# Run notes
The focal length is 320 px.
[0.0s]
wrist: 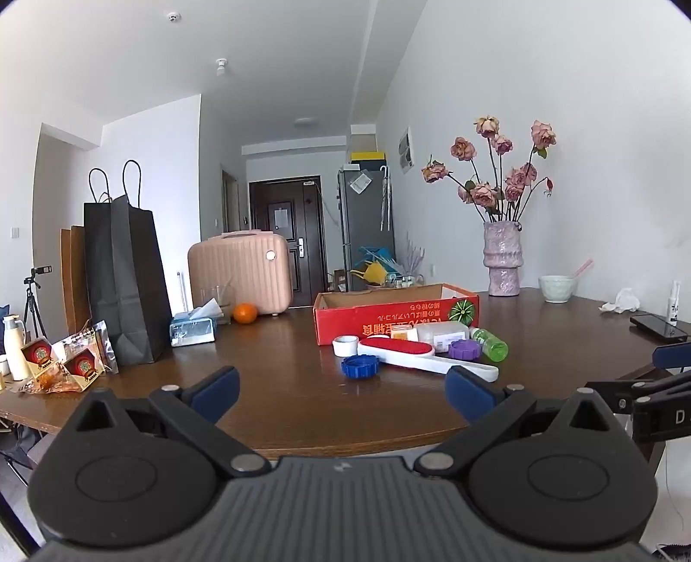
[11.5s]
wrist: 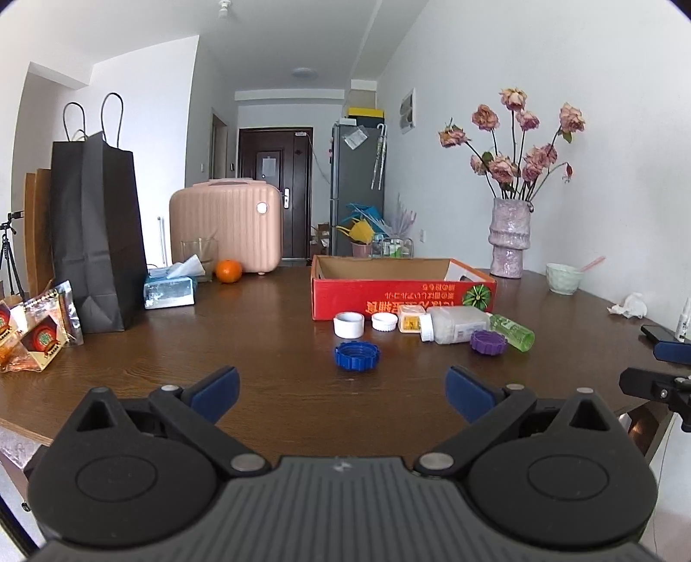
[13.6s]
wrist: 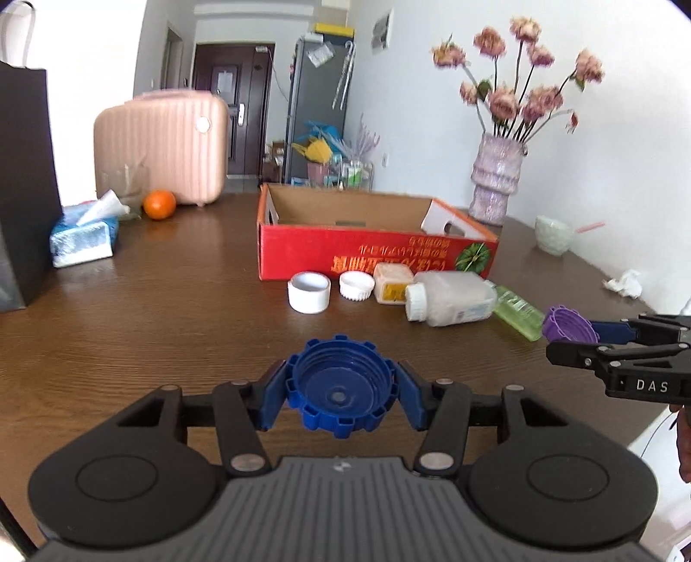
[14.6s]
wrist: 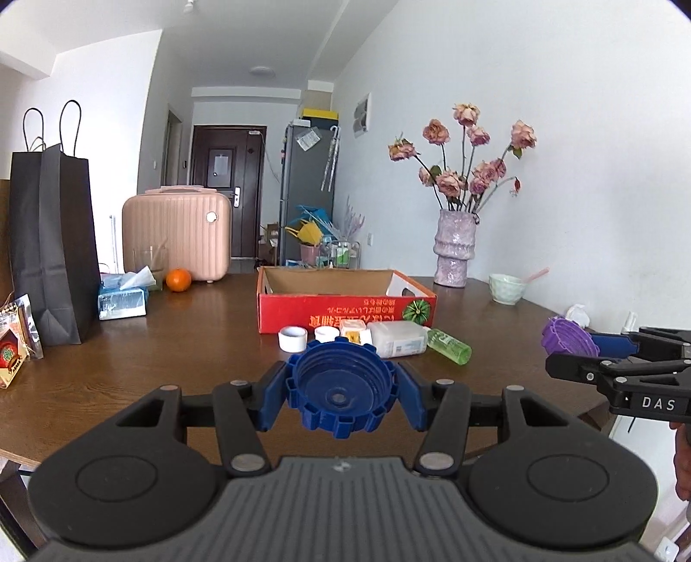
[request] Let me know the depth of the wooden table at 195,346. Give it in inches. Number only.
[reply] 18.1
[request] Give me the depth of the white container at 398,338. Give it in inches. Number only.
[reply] 18.9
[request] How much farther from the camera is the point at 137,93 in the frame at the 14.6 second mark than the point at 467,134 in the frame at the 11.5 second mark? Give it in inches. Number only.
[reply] 25.2
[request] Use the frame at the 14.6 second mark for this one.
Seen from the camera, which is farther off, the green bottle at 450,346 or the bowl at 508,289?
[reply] bowl
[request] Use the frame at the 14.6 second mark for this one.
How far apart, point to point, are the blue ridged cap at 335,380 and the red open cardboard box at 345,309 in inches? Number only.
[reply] 16.1
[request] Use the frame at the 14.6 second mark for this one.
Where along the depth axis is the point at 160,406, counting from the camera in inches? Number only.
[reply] 3.2
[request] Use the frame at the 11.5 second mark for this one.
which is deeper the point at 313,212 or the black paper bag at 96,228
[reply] point at 313,212
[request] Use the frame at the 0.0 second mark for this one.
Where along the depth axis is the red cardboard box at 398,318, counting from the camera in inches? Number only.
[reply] 23.4
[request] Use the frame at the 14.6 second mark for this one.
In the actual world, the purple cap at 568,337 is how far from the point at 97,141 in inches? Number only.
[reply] 134.1
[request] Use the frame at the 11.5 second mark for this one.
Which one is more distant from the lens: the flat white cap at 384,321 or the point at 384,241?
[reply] point at 384,241
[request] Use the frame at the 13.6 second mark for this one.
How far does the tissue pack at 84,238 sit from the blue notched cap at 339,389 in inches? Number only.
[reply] 17.4
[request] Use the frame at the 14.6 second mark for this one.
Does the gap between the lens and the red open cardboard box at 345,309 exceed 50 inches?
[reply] no
